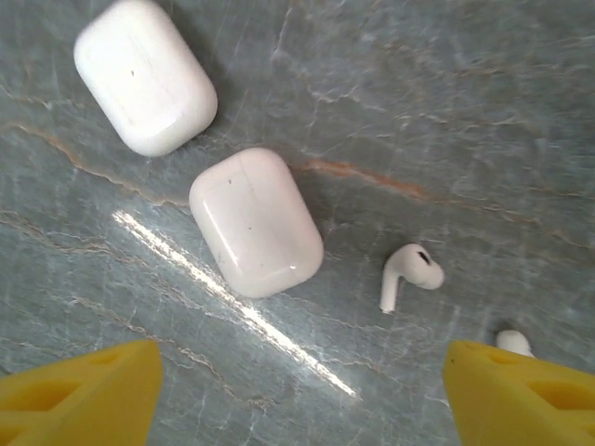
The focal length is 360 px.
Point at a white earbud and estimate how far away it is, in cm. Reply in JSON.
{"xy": [513, 341], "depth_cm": 15.4}
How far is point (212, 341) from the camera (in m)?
0.171
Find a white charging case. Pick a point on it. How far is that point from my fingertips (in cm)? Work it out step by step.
Where the fingertips would meet: pixel (302, 356), depth ~ 9.3 cm
White charging case: pixel (137, 65), depth ~ 14.2 cm
Forward = object depth - fingertip depth = 14.2 - 9.3 = 4.9 cm
Right of the fingertips ~ -6.5 cm
Down from the fingertips ~ -9.6 cm
Straight-line distance = sqrt(forward**2 + right**2 + down**2) = sqrt(4.9**2 + (-6.5)**2 + (-9.6)**2) = 12.6 cm
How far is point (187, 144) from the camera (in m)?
0.163
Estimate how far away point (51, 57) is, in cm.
16.4
